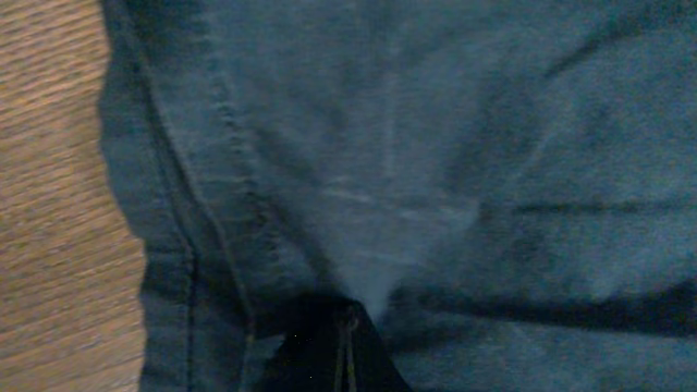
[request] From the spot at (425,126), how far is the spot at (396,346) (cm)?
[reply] 6.8 cm
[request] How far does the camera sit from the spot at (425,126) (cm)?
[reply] 11.0 cm
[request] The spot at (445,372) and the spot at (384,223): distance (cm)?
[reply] 5.0 cm
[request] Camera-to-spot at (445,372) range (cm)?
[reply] 10.9 cm
